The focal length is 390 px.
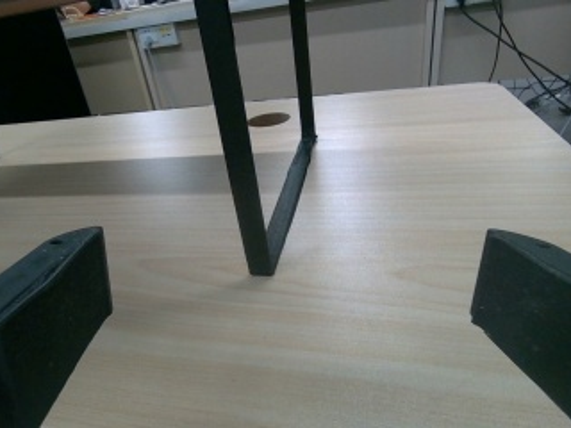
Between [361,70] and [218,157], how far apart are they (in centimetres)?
120.4

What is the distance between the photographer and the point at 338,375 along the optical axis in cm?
17.8

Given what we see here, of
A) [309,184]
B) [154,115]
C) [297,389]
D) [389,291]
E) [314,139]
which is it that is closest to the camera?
[297,389]

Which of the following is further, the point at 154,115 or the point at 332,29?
the point at 332,29

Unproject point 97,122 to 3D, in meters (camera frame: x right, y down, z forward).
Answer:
(-0.308, -0.151, 0.611)

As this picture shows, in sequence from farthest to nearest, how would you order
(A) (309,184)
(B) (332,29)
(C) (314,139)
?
1. (B) (332,29)
2. (C) (314,139)
3. (A) (309,184)

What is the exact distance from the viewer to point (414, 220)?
0.279 m

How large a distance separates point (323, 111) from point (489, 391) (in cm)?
40.9

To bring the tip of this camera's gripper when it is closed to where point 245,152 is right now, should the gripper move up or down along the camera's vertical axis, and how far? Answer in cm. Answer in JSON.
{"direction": "up", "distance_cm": 3.9}

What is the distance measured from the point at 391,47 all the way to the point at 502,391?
1430 millimetres

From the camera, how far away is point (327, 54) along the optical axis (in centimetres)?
146.5

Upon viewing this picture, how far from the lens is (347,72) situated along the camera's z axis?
58.52 inches

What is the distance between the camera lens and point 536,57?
1.311m

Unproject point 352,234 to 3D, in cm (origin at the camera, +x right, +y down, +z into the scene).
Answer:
(4.5, 1.4, 27.2)

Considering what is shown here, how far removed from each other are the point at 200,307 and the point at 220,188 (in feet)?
0.506

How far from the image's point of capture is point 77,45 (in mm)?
1696

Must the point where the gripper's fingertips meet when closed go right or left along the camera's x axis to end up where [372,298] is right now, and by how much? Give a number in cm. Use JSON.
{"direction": "right", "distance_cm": 4.7}

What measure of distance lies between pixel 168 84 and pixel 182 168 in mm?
1482

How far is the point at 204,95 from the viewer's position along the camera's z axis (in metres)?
1.701

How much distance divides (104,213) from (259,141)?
0.192 metres

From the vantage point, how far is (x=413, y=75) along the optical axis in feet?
4.718

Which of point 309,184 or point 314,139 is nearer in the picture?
point 309,184

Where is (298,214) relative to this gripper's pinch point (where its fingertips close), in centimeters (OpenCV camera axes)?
(1.0, -0.6, 18.8)

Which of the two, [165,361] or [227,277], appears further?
[227,277]

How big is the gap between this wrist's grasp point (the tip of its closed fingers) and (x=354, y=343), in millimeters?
103

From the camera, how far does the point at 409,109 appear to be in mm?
488

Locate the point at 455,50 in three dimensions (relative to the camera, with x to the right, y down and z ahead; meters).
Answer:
(0.574, -0.554, 1.361)
